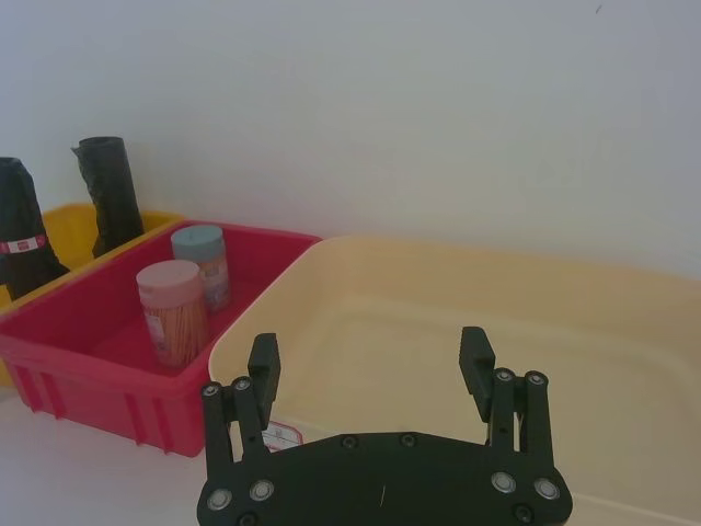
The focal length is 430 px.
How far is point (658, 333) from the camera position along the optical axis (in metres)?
0.378

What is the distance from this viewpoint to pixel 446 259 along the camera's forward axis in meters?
0.417

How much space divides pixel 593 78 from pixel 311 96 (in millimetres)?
243

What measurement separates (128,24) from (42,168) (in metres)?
0.242

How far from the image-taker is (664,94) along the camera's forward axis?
333 millimetres

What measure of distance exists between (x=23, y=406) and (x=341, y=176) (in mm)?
334

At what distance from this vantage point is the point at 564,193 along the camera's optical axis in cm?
38.3

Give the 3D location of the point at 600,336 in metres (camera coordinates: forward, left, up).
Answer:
(0.396, -0.230, -0.069)

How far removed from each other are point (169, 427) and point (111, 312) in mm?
170

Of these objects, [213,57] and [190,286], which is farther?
[213,57]

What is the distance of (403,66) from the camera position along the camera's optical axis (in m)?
0.378

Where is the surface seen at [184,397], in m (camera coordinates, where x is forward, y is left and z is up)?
(0.262, 0.103, -0.082)

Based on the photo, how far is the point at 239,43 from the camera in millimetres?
411

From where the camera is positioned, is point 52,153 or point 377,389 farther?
point 52,153

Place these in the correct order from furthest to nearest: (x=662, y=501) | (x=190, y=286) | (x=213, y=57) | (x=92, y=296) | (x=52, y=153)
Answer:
(x=52, y=153), (x=213, y=57), (x=92, y=296), (x=190, y=286), (x=662, y=501)

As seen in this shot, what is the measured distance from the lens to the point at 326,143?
0.428 meters

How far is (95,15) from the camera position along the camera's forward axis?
1.451 feet

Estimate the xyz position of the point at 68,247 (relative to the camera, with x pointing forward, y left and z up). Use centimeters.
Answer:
(51.0, 34.0, 1.9)

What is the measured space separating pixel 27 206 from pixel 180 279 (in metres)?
0.164

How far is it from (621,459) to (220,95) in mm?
469

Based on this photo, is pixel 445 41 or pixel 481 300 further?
pixel 481 300

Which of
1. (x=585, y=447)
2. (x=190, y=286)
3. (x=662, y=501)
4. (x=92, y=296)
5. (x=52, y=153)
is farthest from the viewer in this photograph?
(x=52, y=153)

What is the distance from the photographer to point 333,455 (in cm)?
11.1
